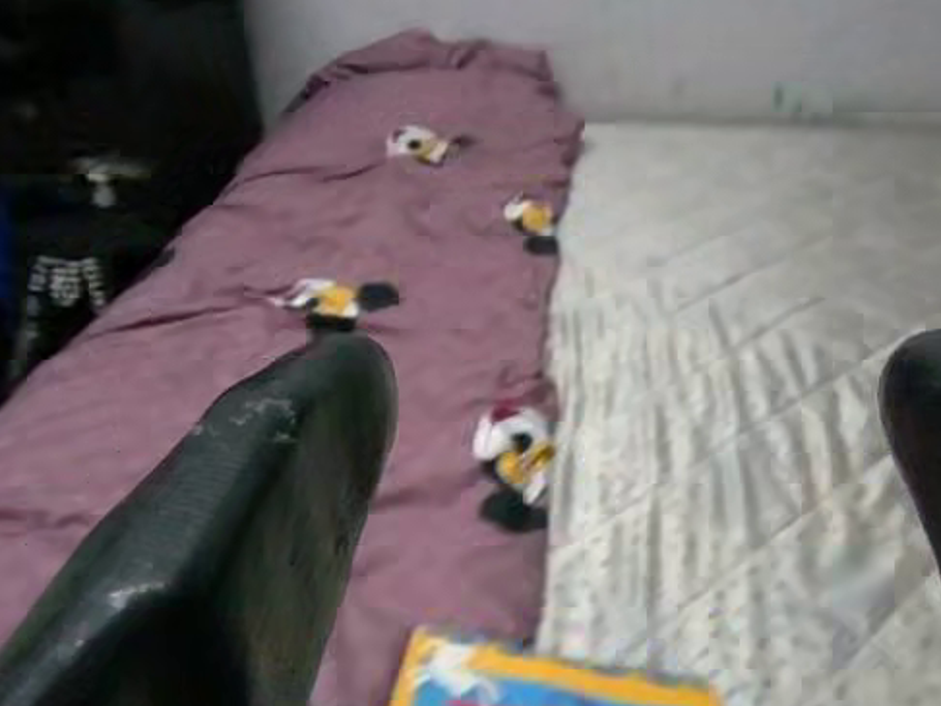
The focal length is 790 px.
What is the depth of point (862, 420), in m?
0.695
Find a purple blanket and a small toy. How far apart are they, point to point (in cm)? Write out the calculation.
Purple blanket: at (316, 204), depth ≈ 102.7 cm
Small toy: at (527, 213), depth ≈ 97.4 cm
Gap across the image ≈ 27.9 cm
Depth gap = 102.7 - 97.4 = 5.3 cm
Total distance = √(gap across the image² + depth gap²) = √(27.9² + 5.3²) = 28.4 cm
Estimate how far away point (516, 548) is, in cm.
54.4
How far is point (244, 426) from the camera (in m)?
0.070
